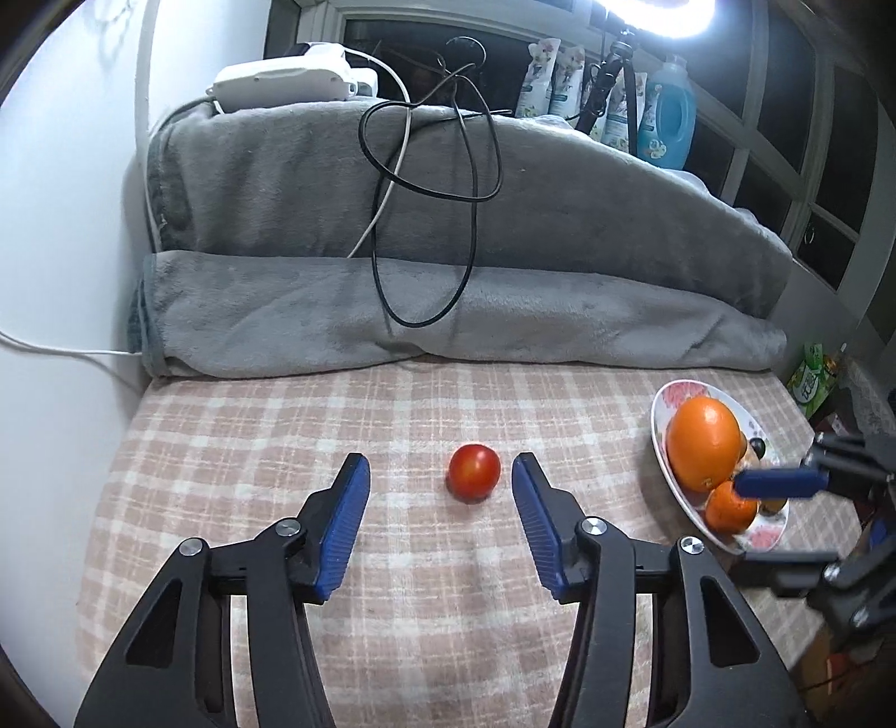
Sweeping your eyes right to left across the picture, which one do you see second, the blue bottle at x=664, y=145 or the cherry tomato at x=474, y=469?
The cherry tomato
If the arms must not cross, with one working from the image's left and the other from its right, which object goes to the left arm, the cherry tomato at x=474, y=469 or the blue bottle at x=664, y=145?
The cherry tomato
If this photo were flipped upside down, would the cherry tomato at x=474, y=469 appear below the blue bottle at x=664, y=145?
No
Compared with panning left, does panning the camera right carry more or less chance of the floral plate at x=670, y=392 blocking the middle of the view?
More
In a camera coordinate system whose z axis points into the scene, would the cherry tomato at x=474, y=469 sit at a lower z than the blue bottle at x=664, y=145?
Yes
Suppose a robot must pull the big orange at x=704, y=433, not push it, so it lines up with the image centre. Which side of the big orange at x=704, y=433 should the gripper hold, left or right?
Left
